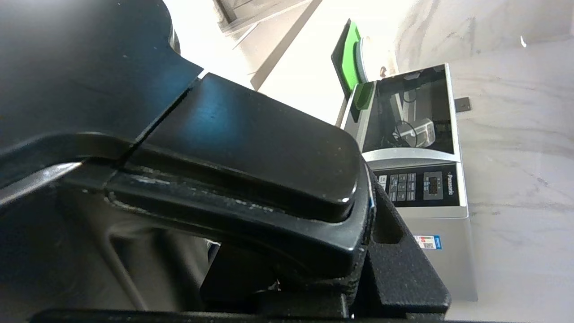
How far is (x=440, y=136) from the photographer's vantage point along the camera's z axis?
0.569 meters

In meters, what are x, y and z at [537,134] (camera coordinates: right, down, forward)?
(0.791, -0.098, 0.909)

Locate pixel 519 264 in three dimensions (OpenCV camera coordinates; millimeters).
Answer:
(551, 236, 683)

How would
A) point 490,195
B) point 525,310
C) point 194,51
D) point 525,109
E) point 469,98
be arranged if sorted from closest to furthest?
point 194,51 → point 525,310 → point 490,195 → point 525,109 → point 469,98

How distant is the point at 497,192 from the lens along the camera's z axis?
32.68 inches

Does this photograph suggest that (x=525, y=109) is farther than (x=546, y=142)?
Yes

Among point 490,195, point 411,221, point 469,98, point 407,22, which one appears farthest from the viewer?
point 407,22

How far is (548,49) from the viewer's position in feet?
3.811

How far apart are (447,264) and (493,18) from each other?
1.217 meters

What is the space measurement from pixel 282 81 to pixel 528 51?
4.030 ft

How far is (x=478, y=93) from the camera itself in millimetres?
1152

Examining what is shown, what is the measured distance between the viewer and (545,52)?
3.795 ft

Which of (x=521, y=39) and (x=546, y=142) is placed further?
(x=521, y=39)

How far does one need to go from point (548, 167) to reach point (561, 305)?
398 millimetres

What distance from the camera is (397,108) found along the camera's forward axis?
27.89 inches

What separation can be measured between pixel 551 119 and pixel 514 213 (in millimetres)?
402

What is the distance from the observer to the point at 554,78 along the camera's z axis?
1040 mm

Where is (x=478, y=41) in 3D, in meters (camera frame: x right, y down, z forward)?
(0.873, -0.572, 1.315)

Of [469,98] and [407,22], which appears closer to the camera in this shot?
[469,98]

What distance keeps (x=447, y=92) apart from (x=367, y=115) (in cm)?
19.1

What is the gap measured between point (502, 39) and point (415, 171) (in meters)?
1.183

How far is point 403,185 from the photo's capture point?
0.529 metres

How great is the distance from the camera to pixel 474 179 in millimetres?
892
